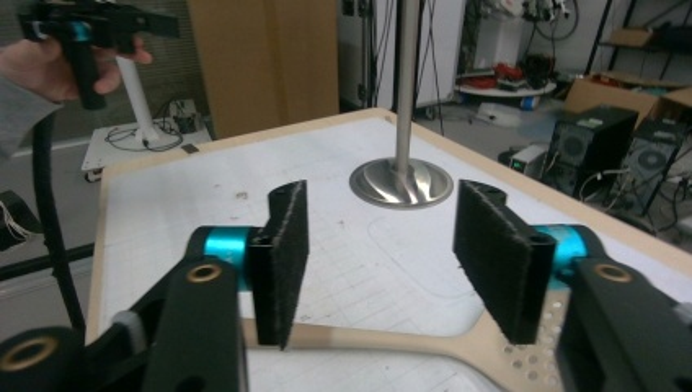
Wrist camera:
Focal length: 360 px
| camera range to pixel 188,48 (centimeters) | 233.9 |
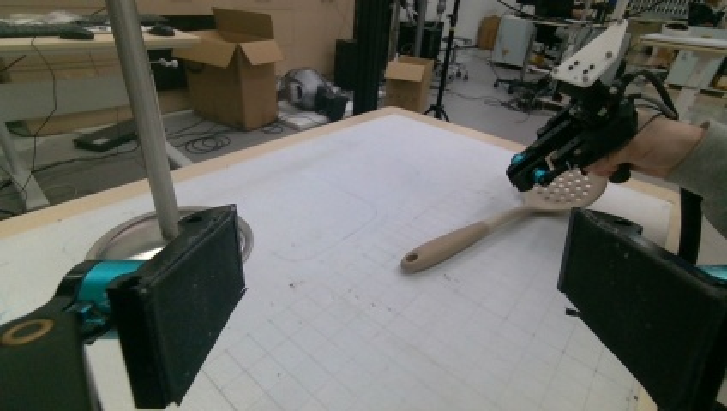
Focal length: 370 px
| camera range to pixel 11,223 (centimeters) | 38.4 |
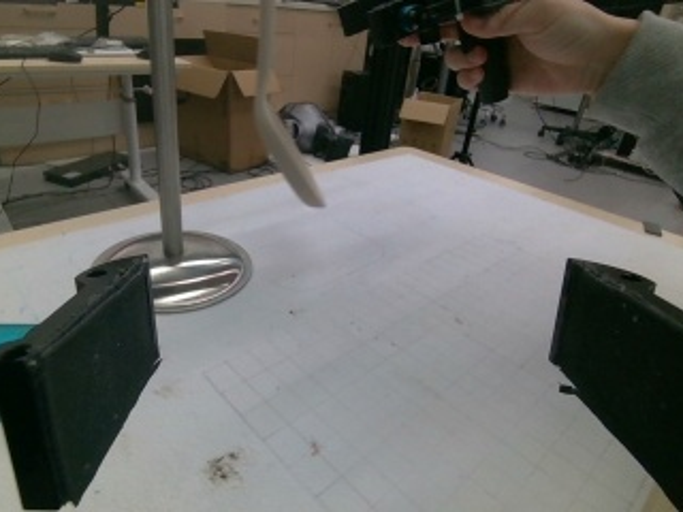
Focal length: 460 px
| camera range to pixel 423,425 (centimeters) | 31.1 |
